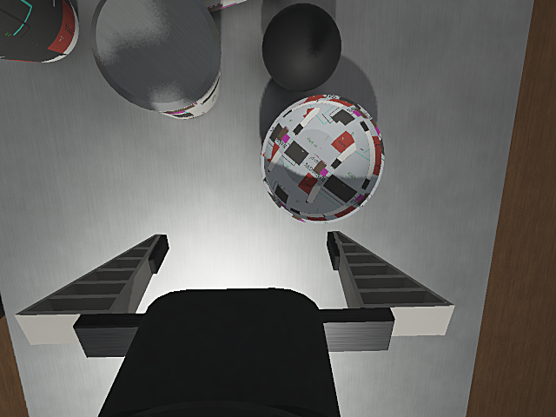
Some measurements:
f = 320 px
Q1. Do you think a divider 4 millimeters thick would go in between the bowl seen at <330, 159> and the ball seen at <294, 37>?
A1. yes

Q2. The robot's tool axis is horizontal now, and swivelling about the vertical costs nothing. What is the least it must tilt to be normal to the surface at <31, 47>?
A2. 5 deg

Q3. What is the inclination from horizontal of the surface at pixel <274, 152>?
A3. 44 deg

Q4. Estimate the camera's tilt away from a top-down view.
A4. 17 deg

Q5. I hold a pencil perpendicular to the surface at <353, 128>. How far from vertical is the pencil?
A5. 54 deg

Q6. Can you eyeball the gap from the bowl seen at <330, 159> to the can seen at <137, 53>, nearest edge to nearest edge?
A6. 49 millimeters

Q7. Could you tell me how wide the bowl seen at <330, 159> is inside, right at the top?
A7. 107 millimeters

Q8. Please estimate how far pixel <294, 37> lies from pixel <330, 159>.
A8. 123 millimeters

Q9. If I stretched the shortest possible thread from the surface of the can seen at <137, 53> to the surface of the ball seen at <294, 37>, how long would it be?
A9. 37 millimeters

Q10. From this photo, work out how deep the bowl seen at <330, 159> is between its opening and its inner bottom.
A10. 41 millimeters

